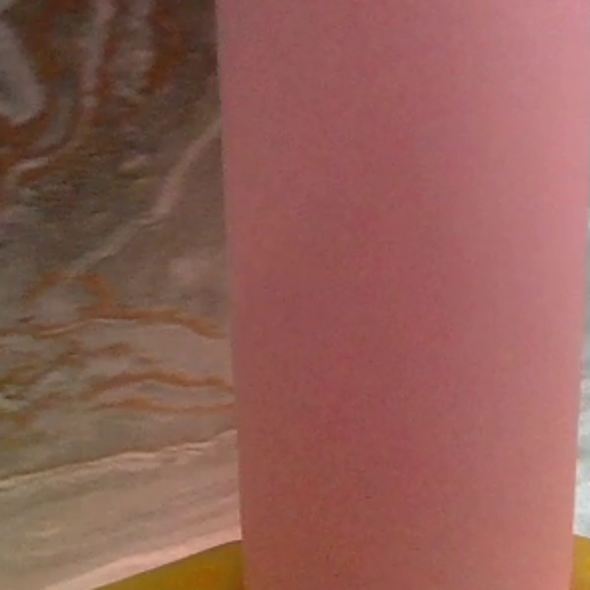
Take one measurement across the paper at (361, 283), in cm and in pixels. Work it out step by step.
True span ≈ 2.8 cm
Edge pixels: (232, 283), (585, 283)
Span in pixels = 585 − 232 = 353 px
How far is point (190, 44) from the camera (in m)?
0.084
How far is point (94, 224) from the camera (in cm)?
8.3
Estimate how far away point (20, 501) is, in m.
0.088
